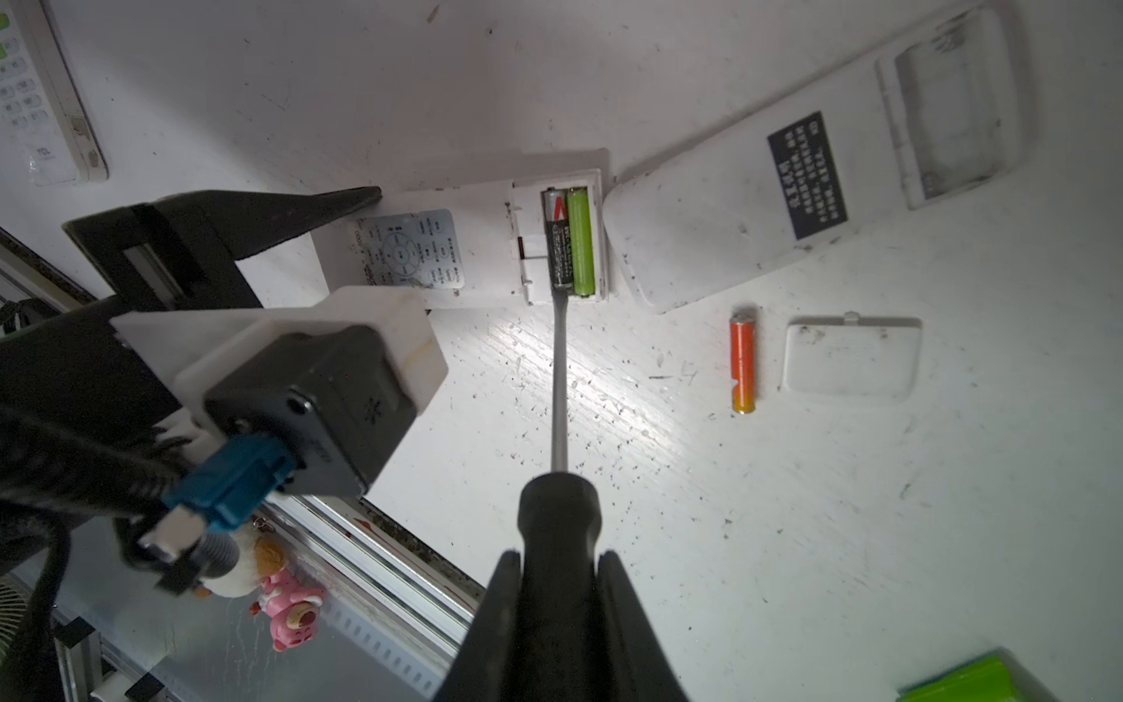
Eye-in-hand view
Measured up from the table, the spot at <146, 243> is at 10 centimetres.
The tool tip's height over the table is 12 centimetres.
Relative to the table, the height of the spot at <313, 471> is 13 centimetres.
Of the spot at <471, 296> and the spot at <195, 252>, the spot at <471, 296> is lower.
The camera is 19 centimetres above the table.
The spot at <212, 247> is 9 centimetres above the table.
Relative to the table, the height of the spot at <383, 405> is 12 centimetres.
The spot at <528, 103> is 0 centimetres above the table.
